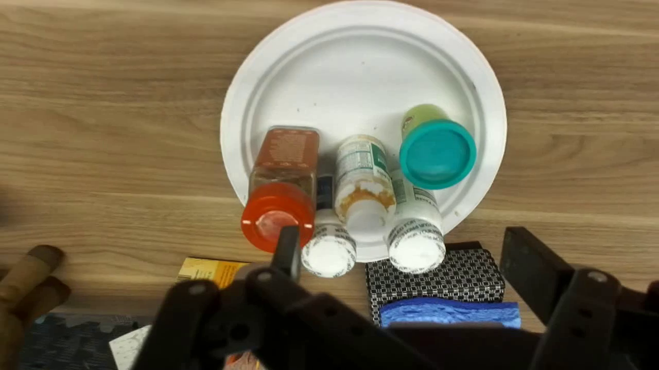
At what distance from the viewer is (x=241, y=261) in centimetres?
38.8

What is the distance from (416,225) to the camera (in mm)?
263

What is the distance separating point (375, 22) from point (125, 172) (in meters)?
0.247

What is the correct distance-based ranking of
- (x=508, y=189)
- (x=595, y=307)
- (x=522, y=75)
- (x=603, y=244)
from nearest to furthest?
(x=595, y=307) → (x=522, y=75) → (x=508, y=189) → (x=603, y=244)

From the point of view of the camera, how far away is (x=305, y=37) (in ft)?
0.829

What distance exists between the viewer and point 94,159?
0.327 m

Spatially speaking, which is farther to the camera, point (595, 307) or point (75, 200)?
point (75, 200)

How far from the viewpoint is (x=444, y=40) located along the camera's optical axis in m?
0.251

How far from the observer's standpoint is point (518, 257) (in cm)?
14.6

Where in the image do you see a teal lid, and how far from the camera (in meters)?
(437,153), 0.253 meters

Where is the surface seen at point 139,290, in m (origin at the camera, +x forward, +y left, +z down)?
(0.416, 0.211, 0.114)

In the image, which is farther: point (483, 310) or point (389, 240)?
point (483, 310)

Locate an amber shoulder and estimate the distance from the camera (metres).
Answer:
(363,190), 0.247 metres

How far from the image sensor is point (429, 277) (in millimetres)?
331

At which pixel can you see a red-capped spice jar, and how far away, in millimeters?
(286, 169), 248 millimeters

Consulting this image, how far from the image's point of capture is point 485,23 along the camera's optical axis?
263 mm

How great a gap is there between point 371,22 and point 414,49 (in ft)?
0.122

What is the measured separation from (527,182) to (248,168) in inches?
9.54

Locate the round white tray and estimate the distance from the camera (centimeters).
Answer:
(356, 67), 28.0 centimeters

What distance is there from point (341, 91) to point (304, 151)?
2.27 inches

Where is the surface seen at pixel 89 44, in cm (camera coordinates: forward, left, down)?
(27.5, 17.6, -10.4)

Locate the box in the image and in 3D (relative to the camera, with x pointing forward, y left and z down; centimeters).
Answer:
[439, 279], at (32.8, -9.4, 8.1)
